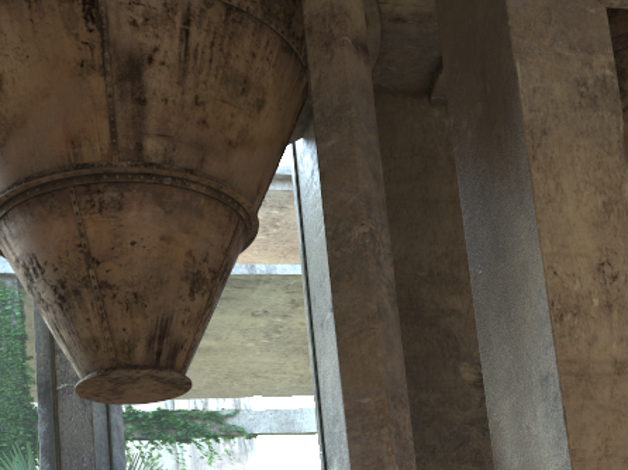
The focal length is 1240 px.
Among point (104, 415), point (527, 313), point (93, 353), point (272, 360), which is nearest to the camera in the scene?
point (527, 313)

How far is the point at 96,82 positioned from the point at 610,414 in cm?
420

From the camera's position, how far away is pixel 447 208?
35.4 feet

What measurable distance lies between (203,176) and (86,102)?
2.95ft

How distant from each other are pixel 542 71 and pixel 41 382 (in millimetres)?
33677

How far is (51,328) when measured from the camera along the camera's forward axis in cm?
910

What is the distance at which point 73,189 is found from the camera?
28.6 feet

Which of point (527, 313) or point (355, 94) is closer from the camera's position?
point (527, 313)

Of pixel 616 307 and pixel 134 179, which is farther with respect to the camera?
pixel 134 179

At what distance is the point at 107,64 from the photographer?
28.5 feet

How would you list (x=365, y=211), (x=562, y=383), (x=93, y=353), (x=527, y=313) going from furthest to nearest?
(x=93, y=353), (x=365, y=211), (x=527, y=313), (x=562, y=383)

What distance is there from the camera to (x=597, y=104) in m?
7.17

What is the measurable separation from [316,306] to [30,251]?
2.91 meters

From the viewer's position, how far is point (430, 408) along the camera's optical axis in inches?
394

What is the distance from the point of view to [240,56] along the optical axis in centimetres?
909

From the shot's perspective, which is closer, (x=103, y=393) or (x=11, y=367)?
(x=103, y=393)

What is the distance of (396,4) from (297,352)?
42.5 m

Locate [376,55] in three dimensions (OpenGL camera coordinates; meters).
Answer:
(0.52, 1.41, -10.41)

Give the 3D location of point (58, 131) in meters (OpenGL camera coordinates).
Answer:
(-1.68, 0.65, -8.71)

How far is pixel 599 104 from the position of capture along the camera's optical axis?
718 centimetres

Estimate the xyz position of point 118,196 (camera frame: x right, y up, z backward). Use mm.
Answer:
(-1302, 236, -8712)

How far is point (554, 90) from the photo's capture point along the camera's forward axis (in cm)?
715

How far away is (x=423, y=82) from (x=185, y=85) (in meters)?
2.86
